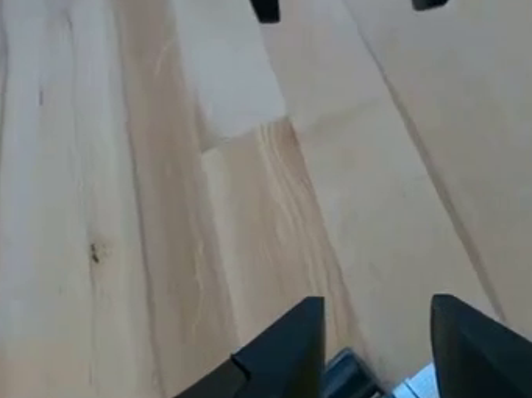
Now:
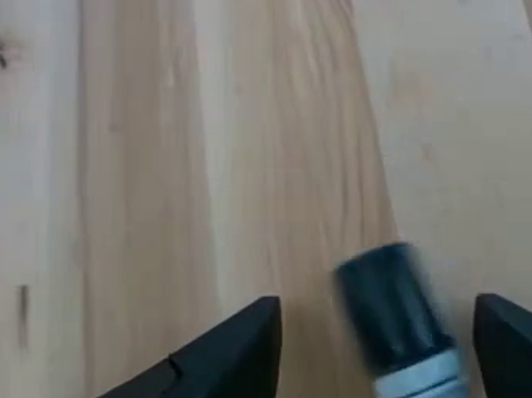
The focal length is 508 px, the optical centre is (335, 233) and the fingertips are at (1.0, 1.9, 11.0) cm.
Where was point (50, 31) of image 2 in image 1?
[122, 234]
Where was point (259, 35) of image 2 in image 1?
[254, 209]
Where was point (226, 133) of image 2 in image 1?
[241, 279]
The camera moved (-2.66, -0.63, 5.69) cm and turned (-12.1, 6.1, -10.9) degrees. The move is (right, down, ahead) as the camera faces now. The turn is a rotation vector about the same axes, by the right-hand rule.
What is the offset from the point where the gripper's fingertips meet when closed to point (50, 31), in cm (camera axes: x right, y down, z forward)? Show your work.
Match in image 1: (122, 234)
Lens distortion: small
With the camera's turn undone = (122, 234) rotated by (12.1, -6.1, 10.9) degrees = (62, 73)
Disparity in y = 73 - 31 = 42 px
Pixels from centre = 73 - 233 = -160 px
Depth = (focal length × move down - pixels from centre × move ahead) / disparity = (508 × (-0.63) - (-160) × 5.69) / 42 = (-320.04 - (-910.4)) / 42 = 590.36 / 42 = 14.1 cm
Right of the camera ≈ -8.1 cm
Down from the camera ≈ -5.6 cm
Offset = (right, down, depth) - fingertips = (-8.1, -5.6, 14.1) - (1.0, 1.9, 11.0) = (-9.1, -7.5, 3.1) cm
Between the fingers? no
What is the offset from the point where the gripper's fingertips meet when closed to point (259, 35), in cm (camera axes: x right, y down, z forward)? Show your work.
Match in image 1: (254, 209)
Lens distortion: small
With the camera's turn undone = (254, 209) rotated by (12.1, -6.1, 10.9) degrees = (210, 76)
Disparity in x = 210 - 259 = -49 px
Pixels from centre = 210 - 335 = -125 px
Depth = (focal length × move right - pixels from centre × move ahead) / disparity = (508 × (-2.66) - (-125) × 5.69) / (-49) = (-1351.28 - (-711.25)) / (-49) = -640.03 / (-49) = 13.1 cm
Right of the camera = (x - centre x) × depth / focal length = (259 - 335) × 13.1 / 508 = -2.0 cm
Down from the camera = (y - centre y) × depth / focal length = (35 - 233) × 13.1 / 508 = -5.1 cm
Offset = (right, down, depth) - fingertips = (-2.0, -5.1, 13.1) - (1.0, 1.9, 11.0) = (-3.0, -7.0, 2.1) cm
Between the fingers? no
